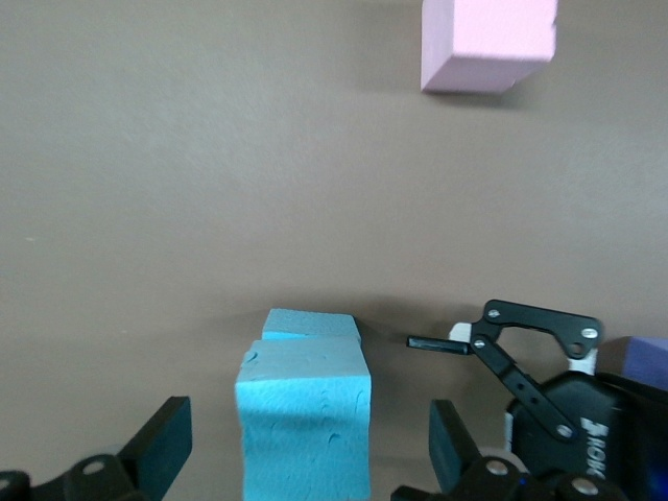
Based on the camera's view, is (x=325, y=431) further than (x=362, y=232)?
No

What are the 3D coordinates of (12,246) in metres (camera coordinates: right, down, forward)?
(-0.219, -0.006, 0.270)

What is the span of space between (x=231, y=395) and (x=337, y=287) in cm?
11.0

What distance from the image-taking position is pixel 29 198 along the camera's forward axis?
268mm

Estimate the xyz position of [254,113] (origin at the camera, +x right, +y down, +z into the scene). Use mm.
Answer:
(-56, -96, 273)

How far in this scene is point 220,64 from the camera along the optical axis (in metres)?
0.268

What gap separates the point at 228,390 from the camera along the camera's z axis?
0.291 meters

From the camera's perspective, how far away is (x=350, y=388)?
167 mm

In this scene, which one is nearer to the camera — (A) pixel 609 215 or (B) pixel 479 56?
(B) pixel 479 56

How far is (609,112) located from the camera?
29.0cm

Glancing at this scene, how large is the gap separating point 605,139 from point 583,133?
0.018m

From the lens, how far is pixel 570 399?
0.199 m

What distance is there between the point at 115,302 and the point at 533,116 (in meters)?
0.323

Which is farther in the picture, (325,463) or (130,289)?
(130,289)

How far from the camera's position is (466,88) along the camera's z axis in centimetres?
27.1

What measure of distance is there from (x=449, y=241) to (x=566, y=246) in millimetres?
90

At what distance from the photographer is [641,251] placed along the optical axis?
0.995 feet

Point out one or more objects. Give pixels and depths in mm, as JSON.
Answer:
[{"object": "top block", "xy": [305, 423], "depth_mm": 167}]
